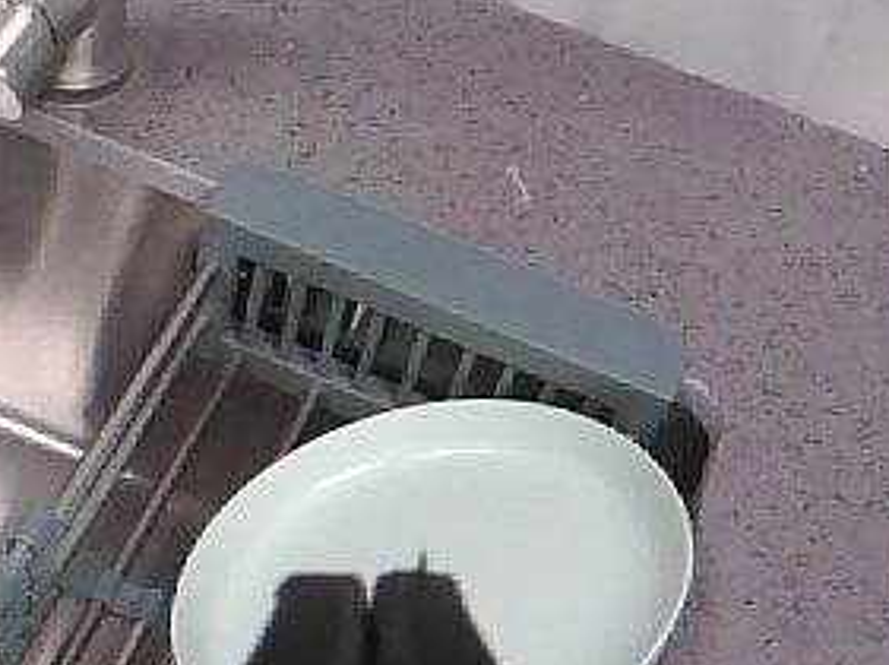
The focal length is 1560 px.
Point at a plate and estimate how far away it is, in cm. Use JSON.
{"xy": [561, 533], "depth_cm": 56.4}
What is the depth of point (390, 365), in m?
0.629
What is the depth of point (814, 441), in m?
0.579
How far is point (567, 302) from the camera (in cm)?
59.8
